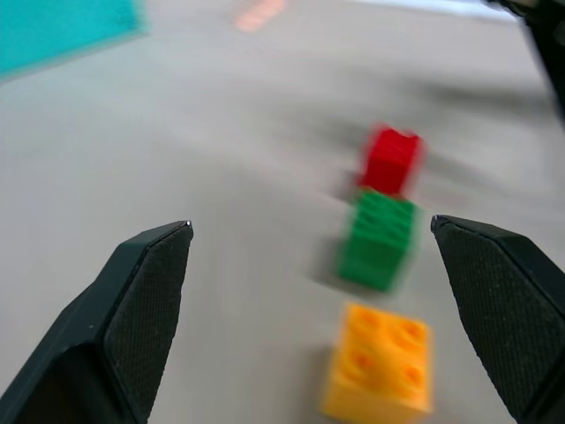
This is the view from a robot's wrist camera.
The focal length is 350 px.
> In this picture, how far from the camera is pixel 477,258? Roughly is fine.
8 cm.
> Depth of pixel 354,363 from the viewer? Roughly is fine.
12 cm.
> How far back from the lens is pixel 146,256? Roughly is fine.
7 cm.
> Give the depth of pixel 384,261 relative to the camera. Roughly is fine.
17 cm.
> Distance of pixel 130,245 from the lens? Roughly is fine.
8 cm.
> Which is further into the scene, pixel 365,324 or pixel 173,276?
Pixel 365,324.
